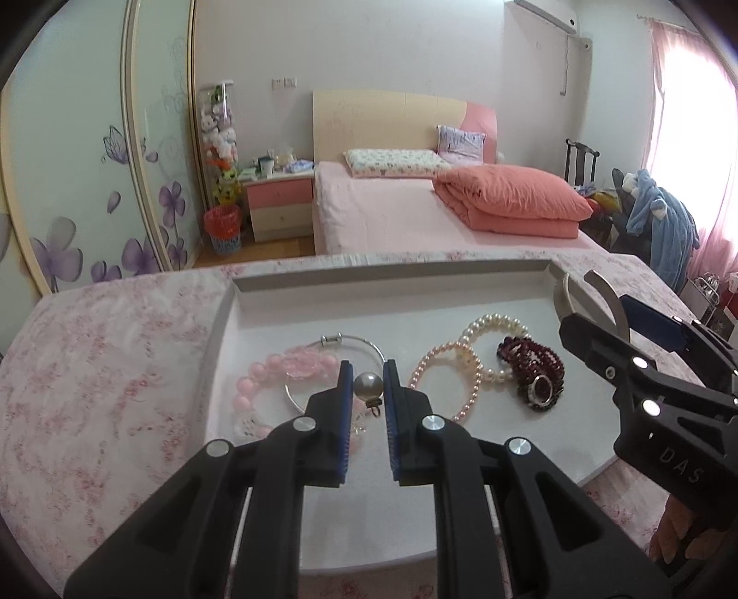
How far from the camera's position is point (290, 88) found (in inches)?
60.27

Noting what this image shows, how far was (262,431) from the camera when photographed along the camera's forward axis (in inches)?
5.77

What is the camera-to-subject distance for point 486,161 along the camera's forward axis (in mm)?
2004

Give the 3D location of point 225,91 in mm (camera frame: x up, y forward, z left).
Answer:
(1386, 1314, 940)

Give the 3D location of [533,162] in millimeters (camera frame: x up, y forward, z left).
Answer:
(1363, 2199, -1633)

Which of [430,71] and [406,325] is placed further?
[430,71]

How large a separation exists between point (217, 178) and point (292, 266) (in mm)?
1882

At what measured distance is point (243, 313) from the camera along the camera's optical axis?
222 mm

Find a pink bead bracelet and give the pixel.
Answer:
(258, 373)

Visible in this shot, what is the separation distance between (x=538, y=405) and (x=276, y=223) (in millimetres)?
1900

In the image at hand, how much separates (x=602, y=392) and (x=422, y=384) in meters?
0.16

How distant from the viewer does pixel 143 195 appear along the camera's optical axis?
998mm

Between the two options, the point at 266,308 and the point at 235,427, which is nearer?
the point at 235,427

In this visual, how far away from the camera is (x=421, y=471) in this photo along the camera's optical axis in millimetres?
65

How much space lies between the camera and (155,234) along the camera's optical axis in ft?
3.75

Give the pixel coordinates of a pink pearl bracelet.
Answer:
(443, 353)

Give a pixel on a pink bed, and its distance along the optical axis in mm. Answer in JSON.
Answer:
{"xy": [415, 217], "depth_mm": 1172}

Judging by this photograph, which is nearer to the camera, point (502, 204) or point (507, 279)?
point (507, 279)

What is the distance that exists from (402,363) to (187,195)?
198.1 cm

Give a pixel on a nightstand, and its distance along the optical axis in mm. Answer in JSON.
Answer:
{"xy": [277, 203], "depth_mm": 1721}

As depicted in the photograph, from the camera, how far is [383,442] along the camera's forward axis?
0.15 meters

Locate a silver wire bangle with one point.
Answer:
[365,343]

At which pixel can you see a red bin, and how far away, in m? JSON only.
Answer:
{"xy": [224, 226], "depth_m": 1.621}
